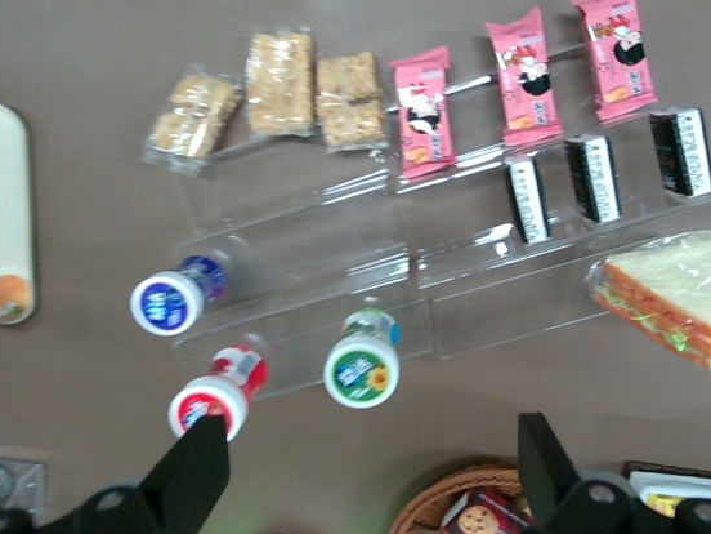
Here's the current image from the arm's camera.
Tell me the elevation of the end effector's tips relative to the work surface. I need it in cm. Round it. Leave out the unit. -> 44
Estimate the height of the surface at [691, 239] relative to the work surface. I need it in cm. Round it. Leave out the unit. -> 17
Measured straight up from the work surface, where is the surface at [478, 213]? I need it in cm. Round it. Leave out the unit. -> 0
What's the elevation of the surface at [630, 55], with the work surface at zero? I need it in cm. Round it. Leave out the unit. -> 7
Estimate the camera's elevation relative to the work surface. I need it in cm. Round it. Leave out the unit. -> 57
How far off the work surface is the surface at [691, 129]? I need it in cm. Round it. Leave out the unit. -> 14
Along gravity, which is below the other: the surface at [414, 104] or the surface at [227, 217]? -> surface at [227, 217]
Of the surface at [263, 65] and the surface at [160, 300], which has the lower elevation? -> surface at [263, 65]
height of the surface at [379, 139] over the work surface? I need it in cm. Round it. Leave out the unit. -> 5
